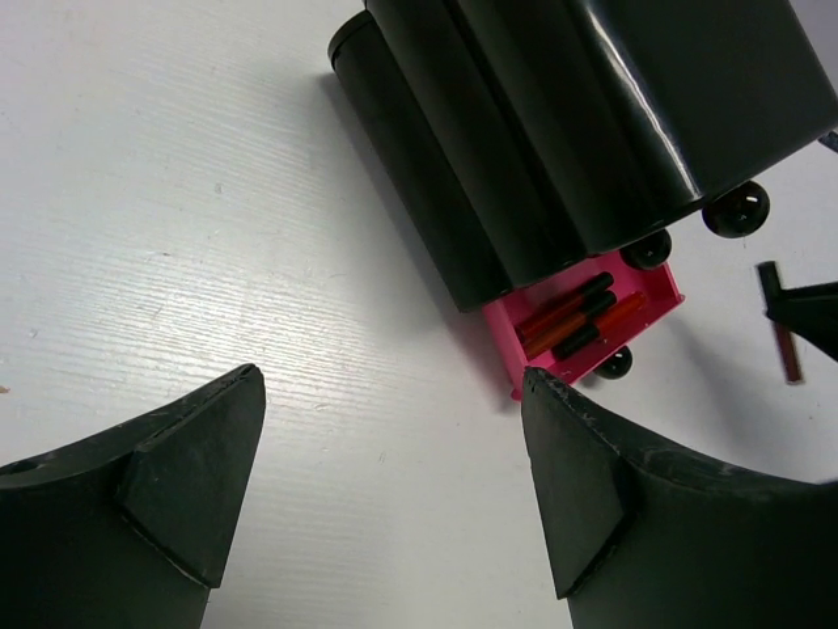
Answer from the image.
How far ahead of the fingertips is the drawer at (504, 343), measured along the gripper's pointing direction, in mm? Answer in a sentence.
The axial distance from the jaws to the drawer at (504, 343) is 120 millimeters.
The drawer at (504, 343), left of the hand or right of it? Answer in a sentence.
To grasp the drawer at (504, 343), the jaws have to slide right.
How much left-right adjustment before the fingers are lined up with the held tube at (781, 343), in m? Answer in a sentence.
With respect to the gripper tips, the lateral displacement of the held tube at (781, 343) is 0.297 meters to the right.
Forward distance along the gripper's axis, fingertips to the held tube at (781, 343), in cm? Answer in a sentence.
The remaining forward travel before the fingers are even with the held tube at (781, 343) is 15.9 centimeters.
